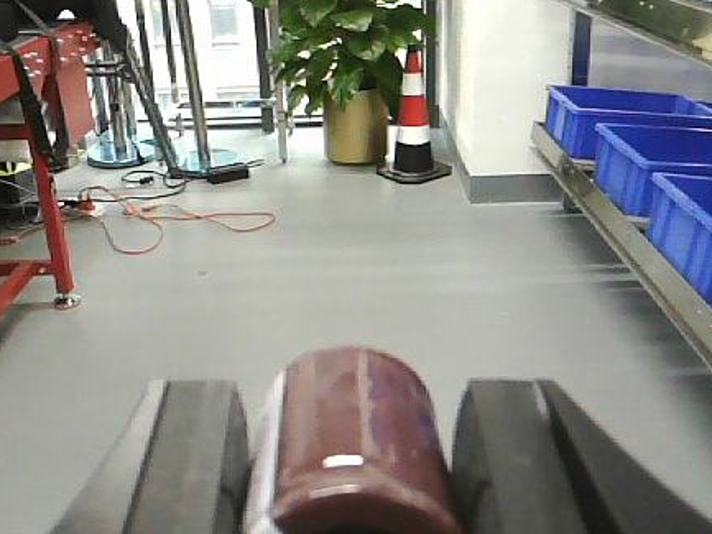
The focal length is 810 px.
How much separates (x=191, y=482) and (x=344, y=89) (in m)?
3.06

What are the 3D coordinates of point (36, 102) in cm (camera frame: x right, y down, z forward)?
(-85.7, -44.3, 217.4)

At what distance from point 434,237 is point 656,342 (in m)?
0.83

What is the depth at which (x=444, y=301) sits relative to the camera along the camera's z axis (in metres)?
2.31

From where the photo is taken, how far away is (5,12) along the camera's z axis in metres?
2.23

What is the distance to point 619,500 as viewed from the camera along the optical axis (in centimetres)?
8.4

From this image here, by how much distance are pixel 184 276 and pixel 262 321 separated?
400 mm

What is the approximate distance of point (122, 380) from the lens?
202.4 centimetres

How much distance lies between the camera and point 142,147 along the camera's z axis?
3.50 metres

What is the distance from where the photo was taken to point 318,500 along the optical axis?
0.295 ft

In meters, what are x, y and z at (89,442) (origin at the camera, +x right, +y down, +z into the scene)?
(-0.581, 0.383, 1.810)

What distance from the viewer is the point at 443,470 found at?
102mm

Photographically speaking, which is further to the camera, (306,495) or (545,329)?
(545,329)

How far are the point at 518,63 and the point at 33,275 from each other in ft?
5.54

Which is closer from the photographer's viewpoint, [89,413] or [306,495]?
[306,495]

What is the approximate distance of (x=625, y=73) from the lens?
8.927 feet

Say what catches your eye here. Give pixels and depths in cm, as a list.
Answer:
- cylindrical capacitor (359,492): 9.1 cm

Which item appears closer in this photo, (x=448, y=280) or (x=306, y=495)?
(x=306, y=495)
